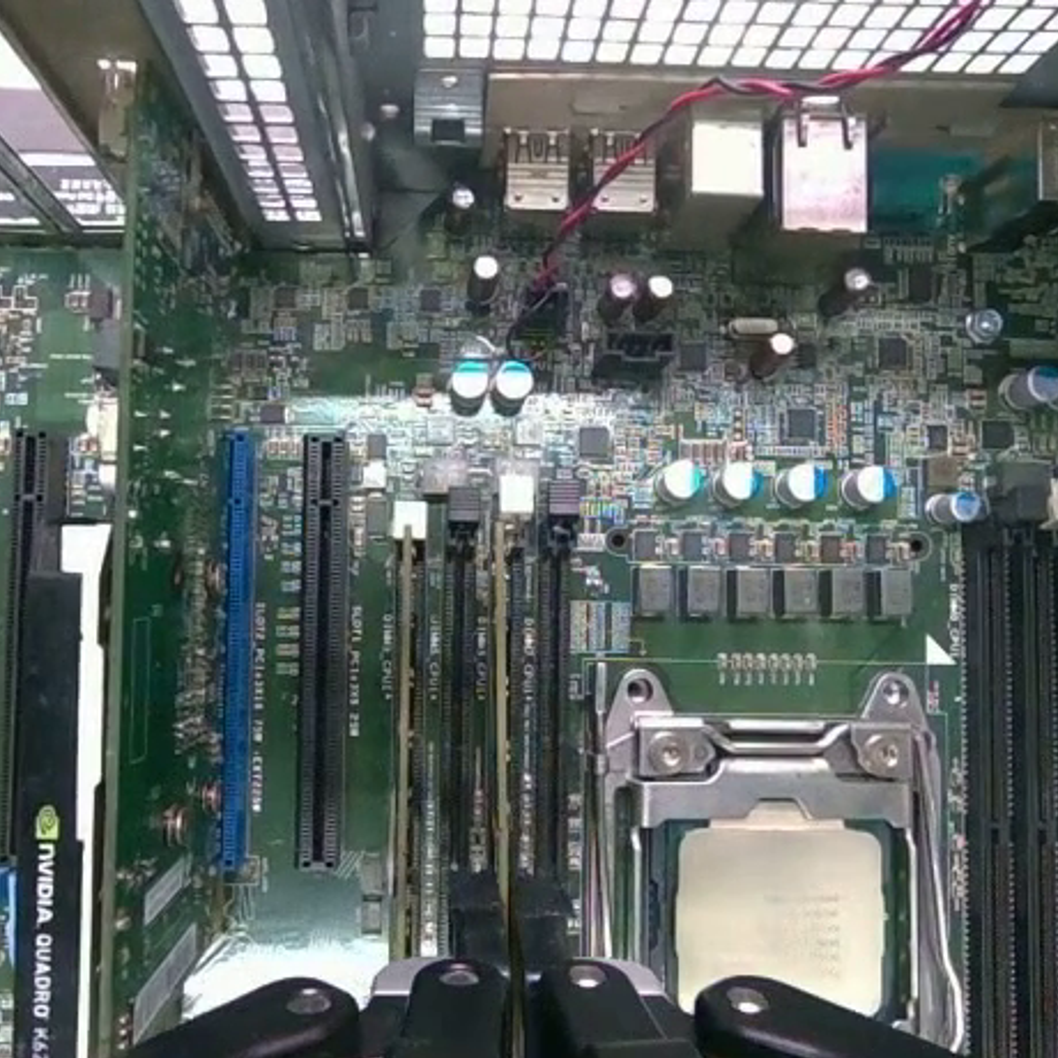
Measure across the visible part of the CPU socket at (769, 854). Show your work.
Physical span: about 7.4 cm
Edge pixels: (591, 850), (940, 859)
Span in the image = sqrt((940 - 591)^2 + (859 - 850)^2) = 349 px
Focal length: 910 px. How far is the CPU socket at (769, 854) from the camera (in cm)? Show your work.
Distance = focal length * physical span / span in the image = 910 * 7.4 / 349 = 19.3 cm
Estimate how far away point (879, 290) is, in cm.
20.3
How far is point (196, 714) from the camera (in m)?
0.162
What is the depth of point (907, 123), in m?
0.180
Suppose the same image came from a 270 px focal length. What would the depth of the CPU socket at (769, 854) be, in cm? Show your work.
Distance = focal length * physical span / span in the image = 270 * 7.4 / 349 = 5.7 cm
